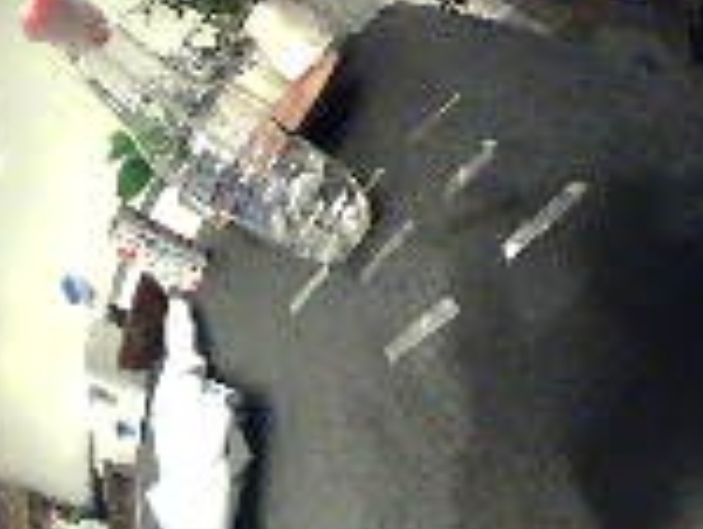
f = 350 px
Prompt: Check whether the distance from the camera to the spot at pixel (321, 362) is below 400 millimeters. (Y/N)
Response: Y.

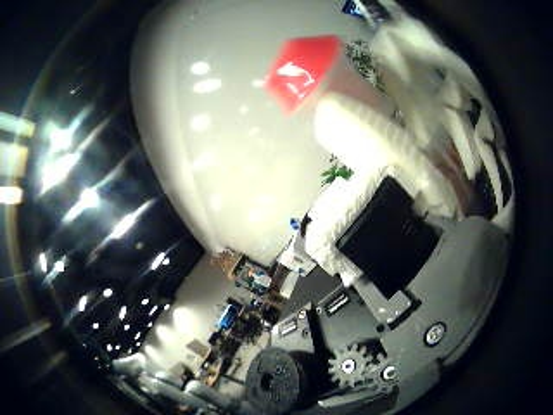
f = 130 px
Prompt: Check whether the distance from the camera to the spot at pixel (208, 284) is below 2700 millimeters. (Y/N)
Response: N.

